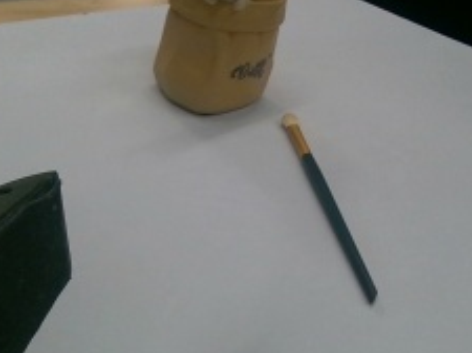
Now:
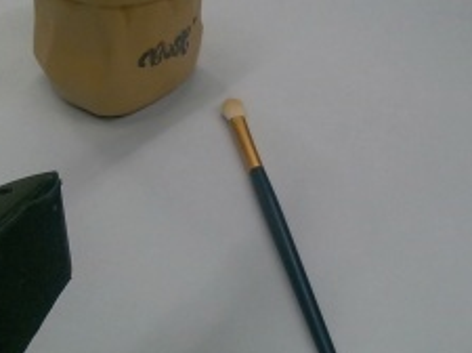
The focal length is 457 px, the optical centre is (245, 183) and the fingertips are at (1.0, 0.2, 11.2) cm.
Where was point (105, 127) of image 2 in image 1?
[195, 120]
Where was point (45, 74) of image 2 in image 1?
[157, 83]
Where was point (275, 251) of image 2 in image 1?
[322, 212]
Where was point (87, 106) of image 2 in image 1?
[186, 103]
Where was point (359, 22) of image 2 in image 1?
[386, 85]
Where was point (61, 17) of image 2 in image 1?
[187, 38]
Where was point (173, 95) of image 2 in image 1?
[246, 109]
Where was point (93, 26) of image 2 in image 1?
[209, 42]
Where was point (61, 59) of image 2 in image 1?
[179, 67]
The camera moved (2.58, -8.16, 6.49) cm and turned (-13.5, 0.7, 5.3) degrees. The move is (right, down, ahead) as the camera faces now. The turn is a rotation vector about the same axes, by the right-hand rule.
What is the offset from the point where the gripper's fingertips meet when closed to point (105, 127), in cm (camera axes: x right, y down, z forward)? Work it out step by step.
In image 1: (195, 120)
Lens distortion: small
Without the rotation = (195, 120) rotated by (13.5, -0.7, -5.3) degrees = (175, 10)
Shift in y = 10 - 127 = -117 px
Pixels from centre = 10 - 183 = -173 px
Depth = (focal length × move down - pixels from centre × move ahead) / shift = (457 × (-8.16) - (-173) × 6.49) / (-117) = (-3729.12 - (-1122.77)) / (-117) = -2606.35 / (-117) = 22.3 cm
Right of the camera = (x - centre x) × depth / focal length = (105 - 245) × 22.3 / 457 = -6.8 cm
Down from the camera = (y - centre y) × depth / focal length = (127 - 183) × 22.3 / 457 = -2.7 cm
Offset = (right, down, depth) - fingertips = (-6.8, -2.7, 22.3) - (1.0, 0.2, 11.2) = (-7.8, -2.9, 11.1) cm
Would the fingertips close on that exact spot? no
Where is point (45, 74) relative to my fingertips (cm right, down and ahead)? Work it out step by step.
In image 1: (157, 83)
Lens distortion: small
Without the rotation = (157, 83) rotated by (13.5, -0.7, -5.3) degrees = (129, -29)
Shift in y = -29 - 74 = -103 px
Pixels from centre = -29 - 183 = -212 px
Depth = (focal length × move down - pixels from centre × move ahead) / shift = (457 × (-8.16) - (-212) × 6.49) / (-103) = (-3729.12 - (-1375.88)) / (-103) = -2353.24 / (-103) = 22.8 cm
Right of the camera = (x - centre x) × depth / focal length = (45 - 245) × 22.8 / 457 = -10.0 cm
Down from the camera = (y - centre y) × depth / focal length = (74 - 183) × 22.8 / 457 = -5.4 cm
Offset = (right, down, depth) - fingertips = (-10.0, -5.4, 22.8) - (1.0, 0.2, 11.2) = (-11.0, -5.6, 11.6) cm
Would the fingertips close on that exact spot? no
